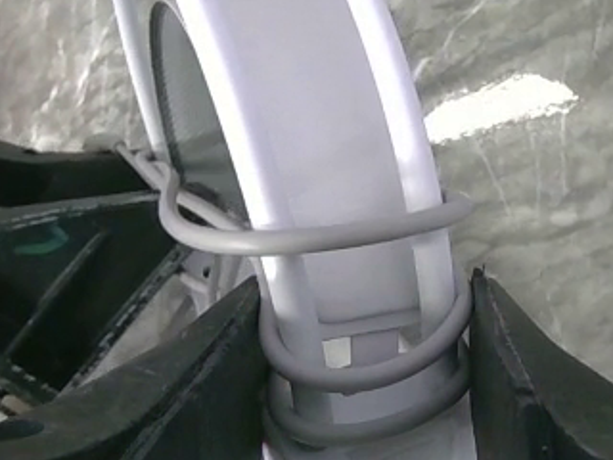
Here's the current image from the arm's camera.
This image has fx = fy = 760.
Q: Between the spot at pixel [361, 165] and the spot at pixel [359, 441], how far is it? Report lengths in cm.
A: 4.9
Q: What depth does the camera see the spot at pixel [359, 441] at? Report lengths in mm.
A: 135
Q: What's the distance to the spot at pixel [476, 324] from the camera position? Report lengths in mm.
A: 132
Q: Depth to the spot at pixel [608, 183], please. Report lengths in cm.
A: 25.5
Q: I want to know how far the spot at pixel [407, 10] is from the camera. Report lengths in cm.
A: 29.2
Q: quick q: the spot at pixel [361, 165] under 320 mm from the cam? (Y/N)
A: Y.
